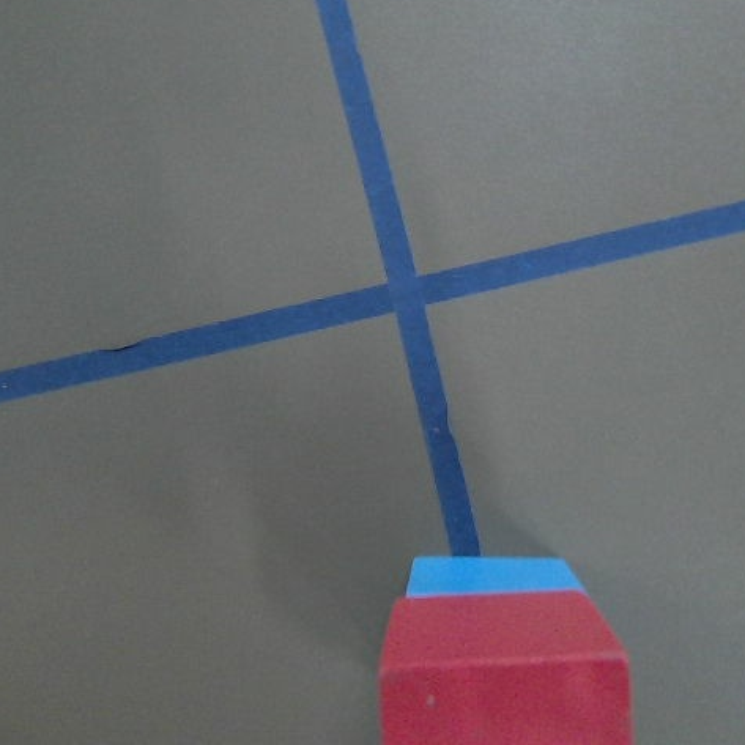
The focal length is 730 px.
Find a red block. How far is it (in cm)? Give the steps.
Pixel: (512, 667)
Opposite edges: (381, 667), (627, 667)
Size in pixels = 627 - 381 = 246 px
Physical size: about 5.0 cm
Depth = focal length * physical size / size in pixels = 730 * 5.0 / 246 = 14.8 cm
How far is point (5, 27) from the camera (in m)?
0.246
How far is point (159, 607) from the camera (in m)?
0.245
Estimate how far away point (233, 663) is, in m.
0.245
